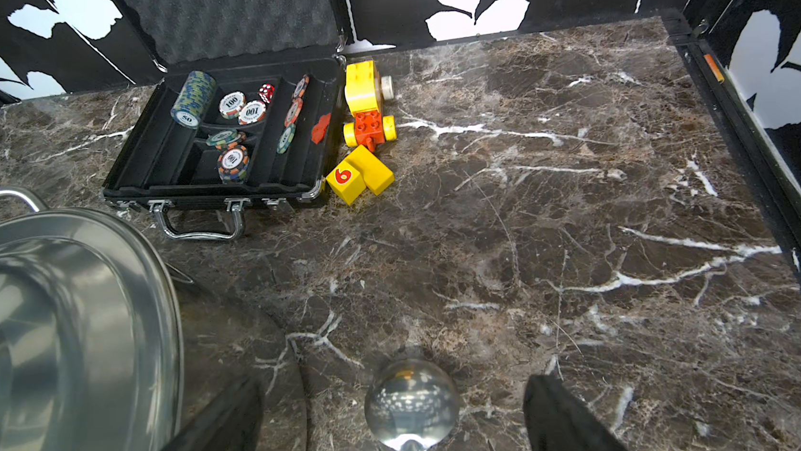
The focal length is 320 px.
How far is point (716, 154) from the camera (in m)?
0.313
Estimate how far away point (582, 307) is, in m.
0.274
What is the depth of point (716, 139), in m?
0.320
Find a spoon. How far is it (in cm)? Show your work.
Pixel: (411, 400)
Opposite edges: (369, 391), (444, 437)
Size in pixels = sqrt((444 - 369)**2 + (437 - 391)**2) = 88 px
Actual size ~ 6.3 cm
Distance = focal length * actual size / size in pixels = 320 * 6.3 / 88 = 22.9 cm
